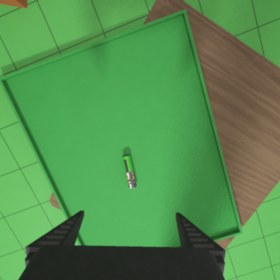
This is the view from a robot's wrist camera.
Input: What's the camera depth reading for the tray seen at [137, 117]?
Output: The tray seen at [137, 117] is at a depth of 25.1 cm.
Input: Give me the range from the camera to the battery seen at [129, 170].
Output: The battery seen at [129, 170] lies at roughly 25.6 cm from the camera.
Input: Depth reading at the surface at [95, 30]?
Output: The surface at [95, 30] is at a depth of 23.2 cm.
